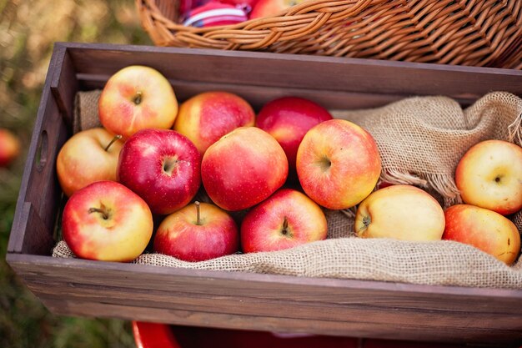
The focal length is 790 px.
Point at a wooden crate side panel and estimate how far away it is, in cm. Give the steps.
Position in the image: (41, 177)
Endpoints: (29, 252), (57, 50)
Apparent size = √((57 - 29)² + (252 - 50)²) = 204 px
Physical size ≈ 19.1 cm
Distance = focal length × physical size / apparent size = 790 × 19.1 / 204 = 74.0 cm
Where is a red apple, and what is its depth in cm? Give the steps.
Position in the image: (107, 223)
Endpoints: (62, 215), (152, 229)
Apparent size = √((152 - 62)² + (229 - 215)²) = 91 px
Physical size ≈ 8.0 cm
Distance = focal length × physical size / apparent size = 790 × 8.0 / 91 = 69.5 cm
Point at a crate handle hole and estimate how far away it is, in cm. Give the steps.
Position in the image: (42, 151)
Endpoints: (39, 171), (44, 130)
Apparent size = √((44 - 39)² + (171 - 130)²) = 41 px
Physical size ≈ 4.0 cm
Distance = focal length × physical size / apparent size = 790 × 4.0 / 41 = 77.1 cm
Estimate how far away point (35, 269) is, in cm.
68.4
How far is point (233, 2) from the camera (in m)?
0.880
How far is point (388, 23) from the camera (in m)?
0.770
